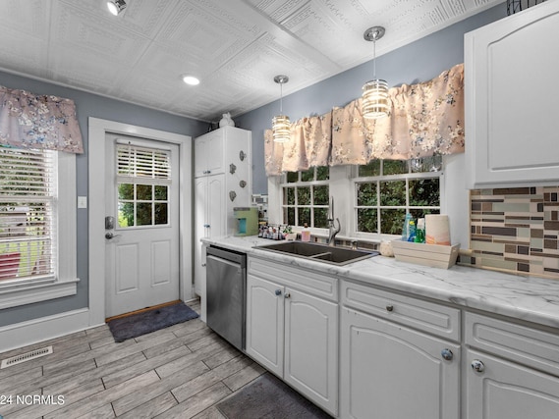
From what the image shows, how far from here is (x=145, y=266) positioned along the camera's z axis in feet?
10.9

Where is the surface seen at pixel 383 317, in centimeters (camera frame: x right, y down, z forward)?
(52, 54, 130)

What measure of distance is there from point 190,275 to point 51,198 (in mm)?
1674

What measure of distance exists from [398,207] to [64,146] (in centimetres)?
309

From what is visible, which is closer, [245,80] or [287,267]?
[287,267]

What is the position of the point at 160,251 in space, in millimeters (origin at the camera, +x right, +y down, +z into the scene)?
(-1486, 532, 3426)

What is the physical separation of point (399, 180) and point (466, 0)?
1.13m

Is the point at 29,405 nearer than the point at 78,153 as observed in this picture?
Yes

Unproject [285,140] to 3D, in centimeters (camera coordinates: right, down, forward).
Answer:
(6, -60, 230)

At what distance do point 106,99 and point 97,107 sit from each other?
13 centimetres

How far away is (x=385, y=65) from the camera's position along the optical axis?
1987mm

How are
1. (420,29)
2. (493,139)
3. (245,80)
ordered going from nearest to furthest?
1. (493,139)
2. (420,29)
3. (245,80)

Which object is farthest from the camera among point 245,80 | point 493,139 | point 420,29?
point 245,80

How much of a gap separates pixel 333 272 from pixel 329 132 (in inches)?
52.0

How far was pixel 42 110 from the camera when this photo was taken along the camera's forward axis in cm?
253

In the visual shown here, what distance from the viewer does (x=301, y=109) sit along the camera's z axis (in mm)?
2662

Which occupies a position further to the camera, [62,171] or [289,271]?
[62,171]

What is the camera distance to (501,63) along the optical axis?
3.94 ft

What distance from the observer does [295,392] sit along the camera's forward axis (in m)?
1.83

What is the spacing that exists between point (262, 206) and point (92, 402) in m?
2.12

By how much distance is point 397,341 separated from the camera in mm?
1245

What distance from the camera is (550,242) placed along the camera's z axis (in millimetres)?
1320

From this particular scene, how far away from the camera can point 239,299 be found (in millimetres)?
2206
